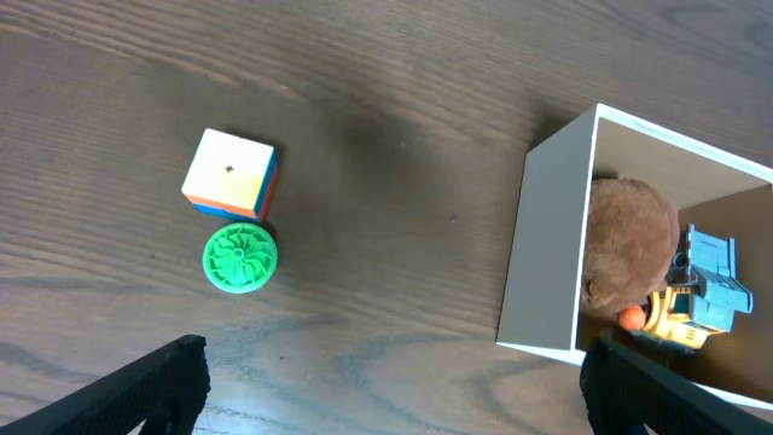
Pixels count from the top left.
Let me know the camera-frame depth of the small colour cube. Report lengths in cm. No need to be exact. 27 centimetres
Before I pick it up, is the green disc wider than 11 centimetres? nope
